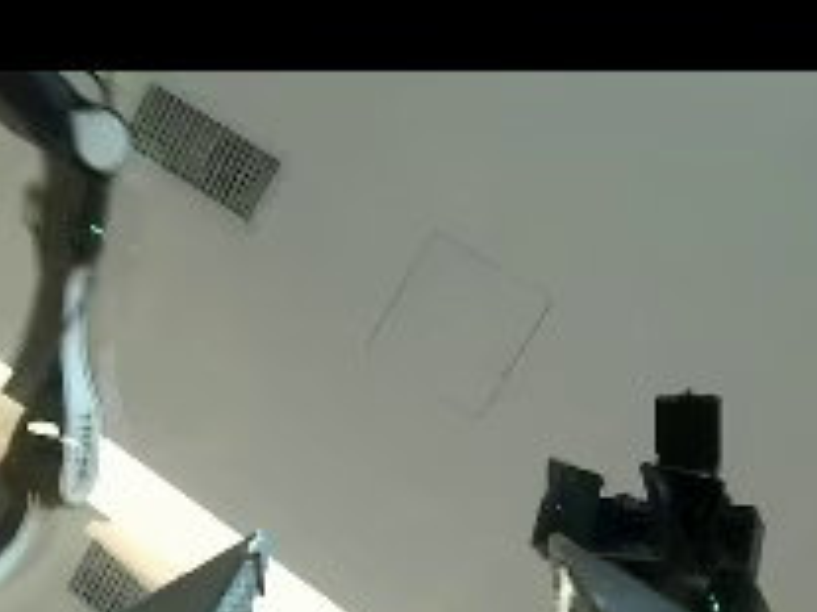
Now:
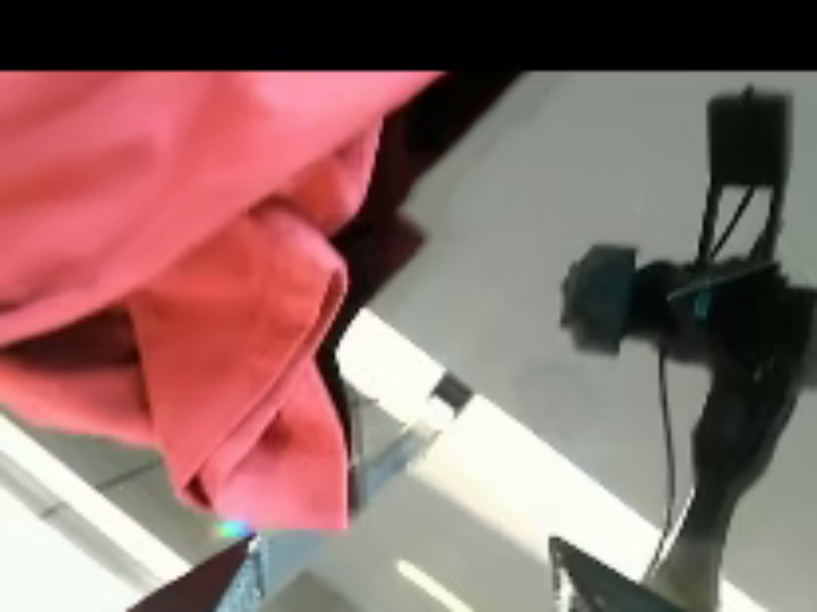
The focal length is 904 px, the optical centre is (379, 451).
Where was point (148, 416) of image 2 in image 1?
out of view
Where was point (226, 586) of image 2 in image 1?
on the gripper
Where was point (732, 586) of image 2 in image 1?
out of view
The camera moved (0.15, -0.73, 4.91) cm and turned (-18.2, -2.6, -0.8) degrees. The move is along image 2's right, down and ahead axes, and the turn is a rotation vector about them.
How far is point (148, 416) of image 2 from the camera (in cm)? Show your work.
Same point in image 1: out of view, so can't triangulate
Depth ≈ 34.0 cm
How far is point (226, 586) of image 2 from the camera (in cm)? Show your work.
Same point in image 1: it moves with the camera, so can't triangulate
Depth ≈ 14.4 cm
